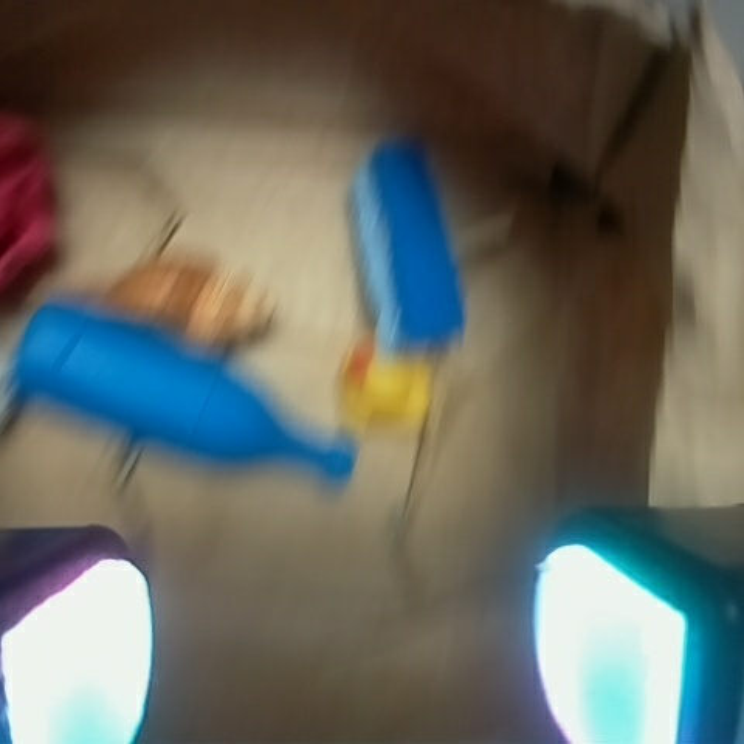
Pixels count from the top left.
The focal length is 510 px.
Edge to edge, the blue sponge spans 3.2 cm.
